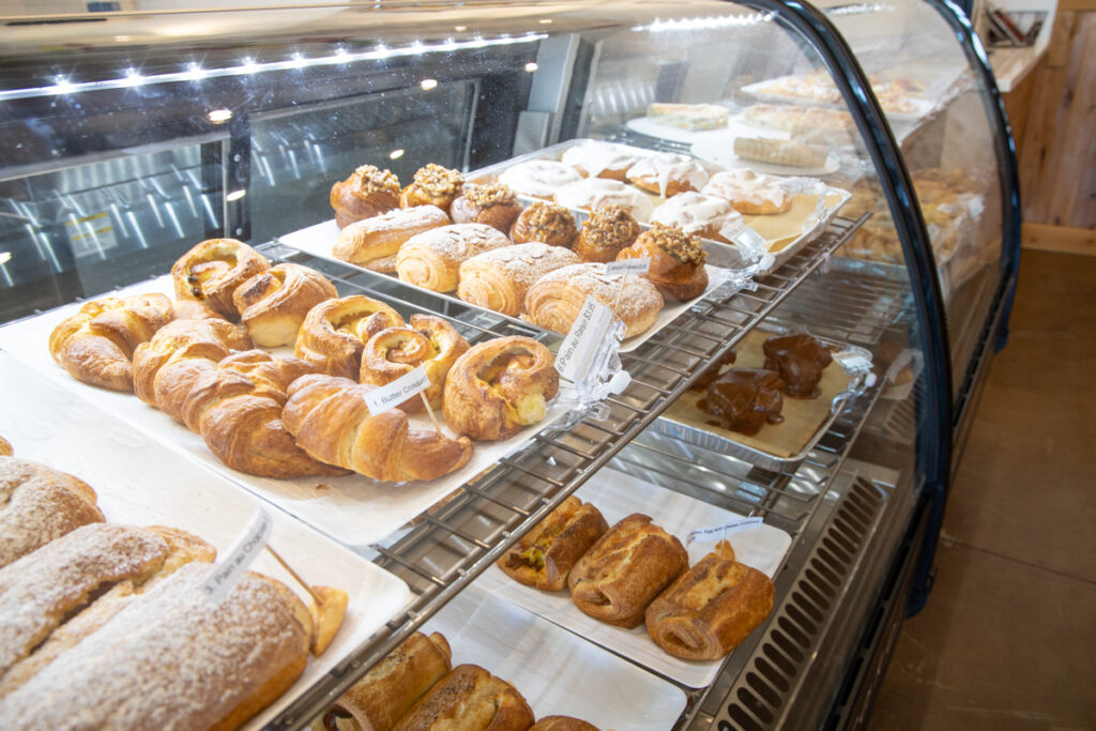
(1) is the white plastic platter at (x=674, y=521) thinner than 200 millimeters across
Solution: no
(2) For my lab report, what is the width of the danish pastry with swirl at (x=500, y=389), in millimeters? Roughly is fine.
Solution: 100 millimeters
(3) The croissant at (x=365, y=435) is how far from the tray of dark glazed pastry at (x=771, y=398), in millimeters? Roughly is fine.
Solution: 737 millimeters
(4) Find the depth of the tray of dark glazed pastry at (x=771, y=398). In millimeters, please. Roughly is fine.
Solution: 1402 millimeters
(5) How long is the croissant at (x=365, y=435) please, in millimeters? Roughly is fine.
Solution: 132 millimeters
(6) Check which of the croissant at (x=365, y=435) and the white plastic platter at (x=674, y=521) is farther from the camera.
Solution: the white plastic platter
